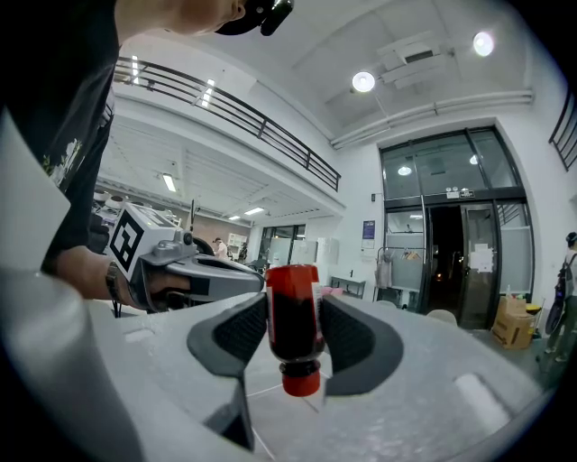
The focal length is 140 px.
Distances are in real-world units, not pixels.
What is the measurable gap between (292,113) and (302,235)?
4.199 m

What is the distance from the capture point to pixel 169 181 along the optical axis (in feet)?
8.401

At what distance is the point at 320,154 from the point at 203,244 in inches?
163.31

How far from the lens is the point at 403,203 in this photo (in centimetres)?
280.7

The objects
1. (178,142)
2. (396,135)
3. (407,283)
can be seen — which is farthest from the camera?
(396,135)

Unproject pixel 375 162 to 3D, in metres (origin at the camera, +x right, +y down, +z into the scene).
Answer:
(2.336, -1.840, 3.301)

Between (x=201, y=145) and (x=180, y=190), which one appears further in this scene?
(x=180, y=190)

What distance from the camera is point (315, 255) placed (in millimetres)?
3708

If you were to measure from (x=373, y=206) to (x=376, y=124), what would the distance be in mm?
2394

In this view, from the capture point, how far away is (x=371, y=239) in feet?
9.886

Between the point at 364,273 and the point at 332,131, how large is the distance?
185.37 inches

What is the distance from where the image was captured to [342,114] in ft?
12.374

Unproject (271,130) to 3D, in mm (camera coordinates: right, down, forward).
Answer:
(-455, -2059, 2498)

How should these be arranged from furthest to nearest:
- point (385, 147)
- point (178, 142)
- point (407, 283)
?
point (385, 147), point (407, 283), point (178, 142)

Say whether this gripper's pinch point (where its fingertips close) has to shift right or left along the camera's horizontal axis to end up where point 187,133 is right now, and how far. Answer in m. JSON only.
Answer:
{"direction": "left", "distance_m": 1.497}

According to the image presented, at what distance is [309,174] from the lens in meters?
2.805

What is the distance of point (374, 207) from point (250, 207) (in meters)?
3.892

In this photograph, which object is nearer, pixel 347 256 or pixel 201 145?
pixel 201 145

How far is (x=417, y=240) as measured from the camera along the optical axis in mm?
2422

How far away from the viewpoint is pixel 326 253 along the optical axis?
11.354 feet

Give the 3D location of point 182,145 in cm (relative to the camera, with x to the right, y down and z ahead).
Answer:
(-175.2, -129.6, 159.8)

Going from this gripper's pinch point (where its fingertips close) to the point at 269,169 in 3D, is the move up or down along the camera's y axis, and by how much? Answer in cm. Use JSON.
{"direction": "up", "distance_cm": 108.4}

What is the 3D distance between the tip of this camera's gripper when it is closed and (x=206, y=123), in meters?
2.471

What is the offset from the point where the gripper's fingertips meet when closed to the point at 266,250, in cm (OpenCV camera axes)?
(-131.2, 107.0, 642.6)

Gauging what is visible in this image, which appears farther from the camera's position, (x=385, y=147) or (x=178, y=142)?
(x=385, y=147)

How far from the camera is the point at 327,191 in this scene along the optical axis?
3.191 m

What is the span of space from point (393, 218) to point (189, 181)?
18.432 ft
